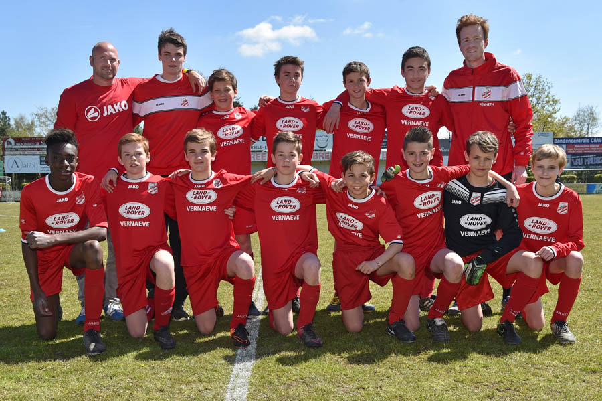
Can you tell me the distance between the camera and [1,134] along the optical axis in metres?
67.0

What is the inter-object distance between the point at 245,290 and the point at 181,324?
850 mm

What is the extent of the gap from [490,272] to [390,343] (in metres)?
1.10

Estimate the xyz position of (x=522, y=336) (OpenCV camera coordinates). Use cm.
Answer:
(177, 109, 363)

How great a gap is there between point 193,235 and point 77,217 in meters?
0.98

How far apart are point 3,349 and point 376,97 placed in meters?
4.02

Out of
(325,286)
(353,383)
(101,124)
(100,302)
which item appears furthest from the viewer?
(325,286)

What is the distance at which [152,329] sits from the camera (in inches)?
154

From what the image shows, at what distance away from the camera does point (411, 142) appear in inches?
151

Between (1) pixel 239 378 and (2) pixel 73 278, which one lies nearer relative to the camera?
(1) pixel 239 378

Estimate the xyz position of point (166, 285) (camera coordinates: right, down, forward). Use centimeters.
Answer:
(-107, 68, 360)

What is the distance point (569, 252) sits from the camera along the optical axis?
3.57 meters

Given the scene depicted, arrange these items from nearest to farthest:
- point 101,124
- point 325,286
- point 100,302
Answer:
point 100,302 < point 101,124 < point 325,286

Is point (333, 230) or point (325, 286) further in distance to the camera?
point (325, 286)

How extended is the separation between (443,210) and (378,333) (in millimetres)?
1208

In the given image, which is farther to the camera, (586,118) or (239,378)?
(586,118)

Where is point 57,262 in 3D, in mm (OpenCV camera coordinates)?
(-2059, 527, 3830)

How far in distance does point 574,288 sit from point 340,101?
109 inches

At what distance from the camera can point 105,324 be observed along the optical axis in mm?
4074

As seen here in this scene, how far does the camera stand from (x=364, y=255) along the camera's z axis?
3.81 m

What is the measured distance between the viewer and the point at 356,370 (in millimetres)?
2967

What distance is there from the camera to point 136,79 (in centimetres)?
473

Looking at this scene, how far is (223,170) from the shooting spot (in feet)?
13.4
